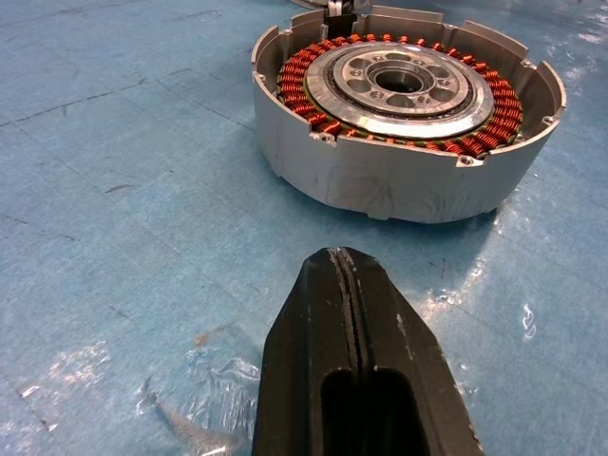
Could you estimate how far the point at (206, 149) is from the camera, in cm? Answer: 13.6 centimeters, roughly.
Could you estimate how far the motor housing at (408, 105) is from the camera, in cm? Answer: 11.9 centimeters, roughly.
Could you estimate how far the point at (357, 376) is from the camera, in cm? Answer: 6.0 centimeters, roughly.
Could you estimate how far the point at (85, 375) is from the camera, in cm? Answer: 8.4 centimeters, roughly.
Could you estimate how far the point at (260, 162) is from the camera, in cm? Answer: 13.4 centimeters, roughly.
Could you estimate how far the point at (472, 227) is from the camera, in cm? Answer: 12.1 centimeters, roughly.
